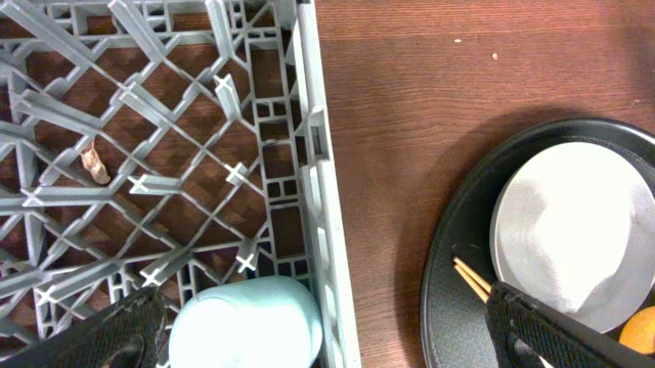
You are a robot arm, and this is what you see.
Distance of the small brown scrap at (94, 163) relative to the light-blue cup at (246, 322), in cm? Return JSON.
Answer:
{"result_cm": 19.3}
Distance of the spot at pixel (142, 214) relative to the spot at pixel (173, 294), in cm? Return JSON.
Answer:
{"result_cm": 7.1}
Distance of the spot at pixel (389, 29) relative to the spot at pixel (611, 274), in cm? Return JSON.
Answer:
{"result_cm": 34.1}
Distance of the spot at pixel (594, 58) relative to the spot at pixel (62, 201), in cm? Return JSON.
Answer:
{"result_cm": 49.9}
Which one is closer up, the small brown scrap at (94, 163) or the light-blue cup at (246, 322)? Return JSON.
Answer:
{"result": "light-blue cup"}
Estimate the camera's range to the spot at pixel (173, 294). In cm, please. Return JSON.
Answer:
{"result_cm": 26.9}
